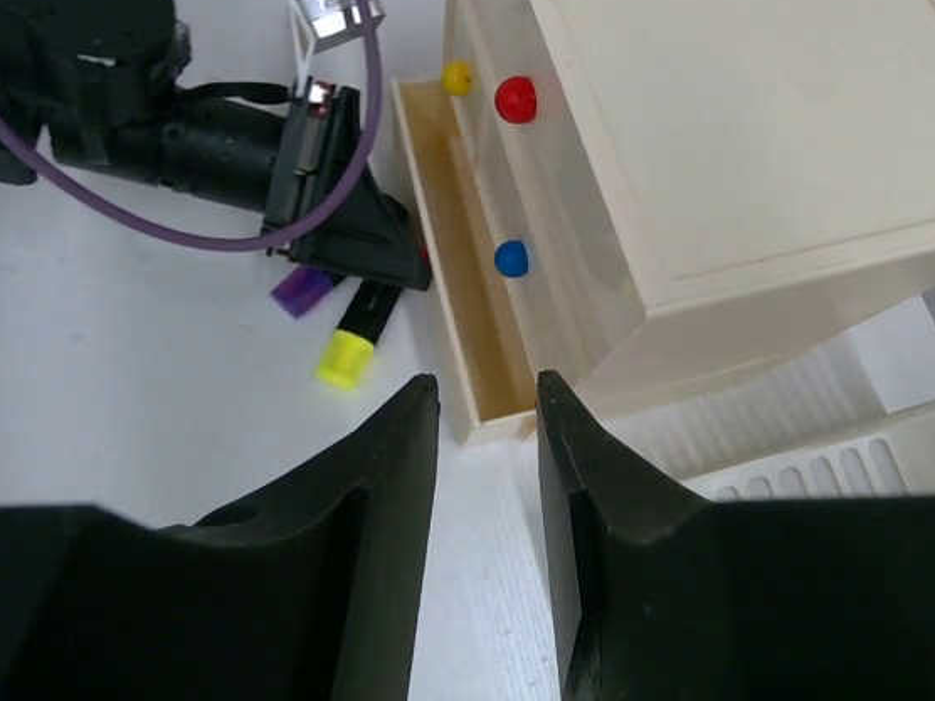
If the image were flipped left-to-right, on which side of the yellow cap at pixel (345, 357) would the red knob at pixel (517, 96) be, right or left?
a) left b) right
a

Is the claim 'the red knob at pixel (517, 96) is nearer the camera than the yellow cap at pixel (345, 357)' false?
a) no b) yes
a

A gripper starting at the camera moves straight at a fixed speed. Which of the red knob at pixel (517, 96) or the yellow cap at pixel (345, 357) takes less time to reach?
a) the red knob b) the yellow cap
a

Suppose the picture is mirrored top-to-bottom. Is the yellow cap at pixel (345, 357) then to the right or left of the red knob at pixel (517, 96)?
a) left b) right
a

